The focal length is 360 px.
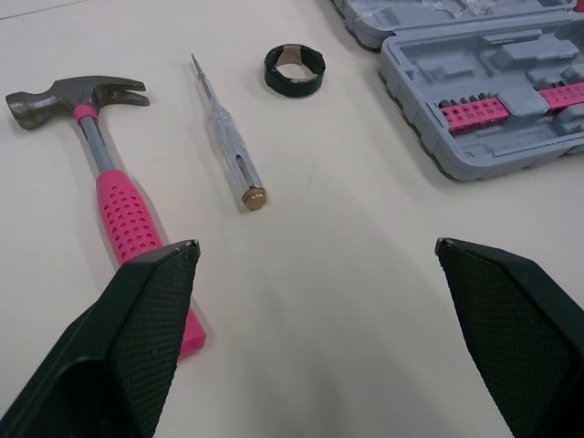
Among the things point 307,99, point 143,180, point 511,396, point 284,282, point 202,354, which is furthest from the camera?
point 307,99

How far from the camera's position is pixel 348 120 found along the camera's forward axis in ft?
0.781

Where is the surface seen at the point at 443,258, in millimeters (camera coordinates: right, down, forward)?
(43, 11, 100)

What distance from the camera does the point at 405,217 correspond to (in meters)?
0.203

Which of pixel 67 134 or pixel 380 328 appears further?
pixel 67 134

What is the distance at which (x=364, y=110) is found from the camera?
0.244 m

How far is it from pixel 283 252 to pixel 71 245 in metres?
0.107

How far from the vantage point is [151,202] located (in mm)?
198

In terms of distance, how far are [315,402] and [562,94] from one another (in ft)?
0.863

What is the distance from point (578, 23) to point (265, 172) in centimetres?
28.9

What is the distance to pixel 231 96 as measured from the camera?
244 mm

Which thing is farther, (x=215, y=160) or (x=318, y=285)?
(x=215, y=160)

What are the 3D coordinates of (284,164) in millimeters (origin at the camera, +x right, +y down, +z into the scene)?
(-3, -33, 217)

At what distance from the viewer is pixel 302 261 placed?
0.187 meters

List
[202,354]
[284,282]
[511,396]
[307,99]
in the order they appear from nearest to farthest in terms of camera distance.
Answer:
[511,396], [202,354], [284,282], [307,99]

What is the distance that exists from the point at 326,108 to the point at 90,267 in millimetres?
172

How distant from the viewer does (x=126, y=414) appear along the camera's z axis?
0.061 meters

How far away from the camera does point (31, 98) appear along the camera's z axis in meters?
0.215

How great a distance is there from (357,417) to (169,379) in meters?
0.102

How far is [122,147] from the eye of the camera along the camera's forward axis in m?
0.216

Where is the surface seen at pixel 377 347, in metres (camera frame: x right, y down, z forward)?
(0.041, 0.059, 0.164)

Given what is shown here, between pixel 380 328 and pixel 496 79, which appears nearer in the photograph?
pixel 380 328

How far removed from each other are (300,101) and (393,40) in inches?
3.34
